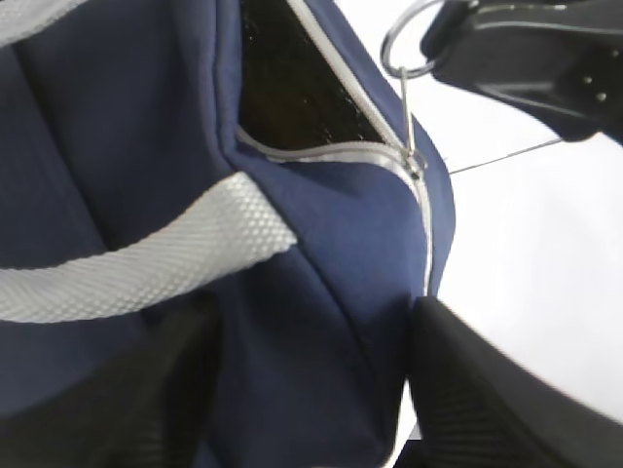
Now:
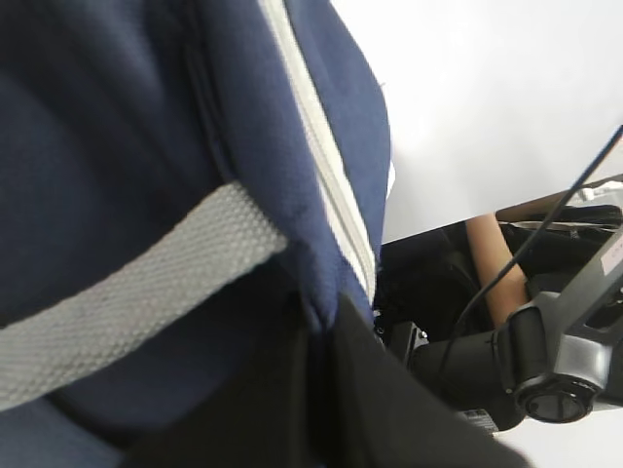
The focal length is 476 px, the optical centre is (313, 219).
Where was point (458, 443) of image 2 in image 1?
on the gripper
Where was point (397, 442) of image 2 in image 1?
on the gripper
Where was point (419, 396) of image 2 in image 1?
on the gripper
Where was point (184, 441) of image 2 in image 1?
on the gripper
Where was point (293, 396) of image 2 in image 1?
on the gripper
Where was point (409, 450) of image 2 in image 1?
on the gripper
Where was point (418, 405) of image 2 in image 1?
on the gripper
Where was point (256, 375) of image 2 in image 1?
on the gripper
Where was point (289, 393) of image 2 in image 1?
on the gripper
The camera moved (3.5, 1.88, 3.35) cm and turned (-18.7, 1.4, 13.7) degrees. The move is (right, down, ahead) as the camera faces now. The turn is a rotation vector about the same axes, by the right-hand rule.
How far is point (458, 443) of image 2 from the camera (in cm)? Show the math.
Same point in image 1: it moves with the camera, so can't triangulate
Estimated depth ≈ 6.3 cm
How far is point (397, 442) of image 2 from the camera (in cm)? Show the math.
Same point in image 1: it moves with the camera, so can't triangulate
Estimated depth ≈ 6.3 cm
